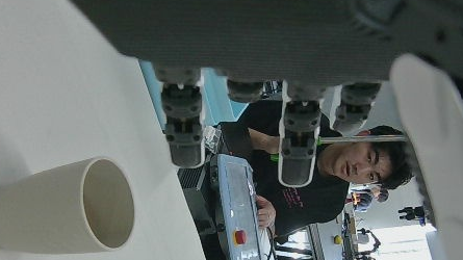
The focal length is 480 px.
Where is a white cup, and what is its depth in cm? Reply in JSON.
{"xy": [71, 208], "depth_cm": 35.6}
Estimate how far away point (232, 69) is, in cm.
9.2
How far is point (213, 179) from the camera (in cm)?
96.7
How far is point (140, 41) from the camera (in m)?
0.09
